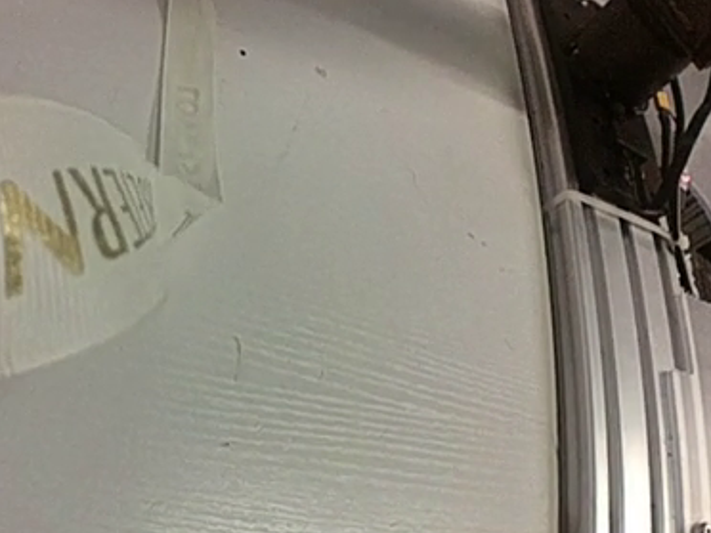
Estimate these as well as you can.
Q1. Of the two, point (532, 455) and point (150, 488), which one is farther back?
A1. Point (532, 455).

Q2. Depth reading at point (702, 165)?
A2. 43.7 centimetres.

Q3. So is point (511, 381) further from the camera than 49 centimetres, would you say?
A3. Nope.

